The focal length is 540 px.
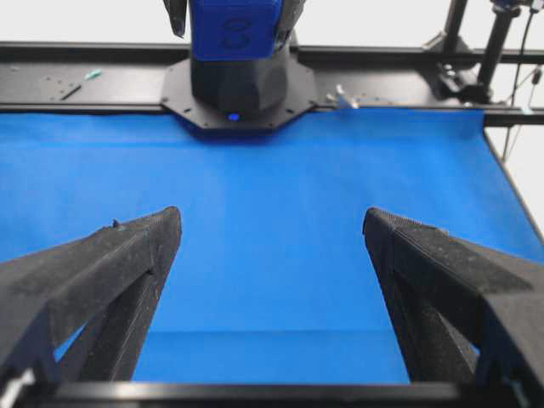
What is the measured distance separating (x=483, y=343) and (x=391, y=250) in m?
0.050

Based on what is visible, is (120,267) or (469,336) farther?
(120,267)

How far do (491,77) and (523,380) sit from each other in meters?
0.778

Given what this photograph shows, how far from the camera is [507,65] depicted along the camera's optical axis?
33.35 inches

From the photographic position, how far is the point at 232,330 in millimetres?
467

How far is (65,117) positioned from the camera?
0.680 meters

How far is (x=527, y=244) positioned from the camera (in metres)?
0.554

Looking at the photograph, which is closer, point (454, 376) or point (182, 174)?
point (454, 376)

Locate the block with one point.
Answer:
(234,25)

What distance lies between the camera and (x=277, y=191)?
601mm

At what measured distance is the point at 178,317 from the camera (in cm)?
47.5

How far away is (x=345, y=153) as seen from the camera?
2.151 feet

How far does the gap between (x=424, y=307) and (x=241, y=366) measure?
331 millimetres

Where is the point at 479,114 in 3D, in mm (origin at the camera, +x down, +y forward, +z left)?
(-109, 685, -275)

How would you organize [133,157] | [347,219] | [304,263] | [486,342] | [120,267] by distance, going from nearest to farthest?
[486,342]
[120,267]
[304,263]
[347,219]
[133,157]

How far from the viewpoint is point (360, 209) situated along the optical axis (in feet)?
1.919

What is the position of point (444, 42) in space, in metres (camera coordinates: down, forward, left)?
(-0.240, 0.825, -0.276)

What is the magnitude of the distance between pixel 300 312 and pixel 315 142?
9.96 inches
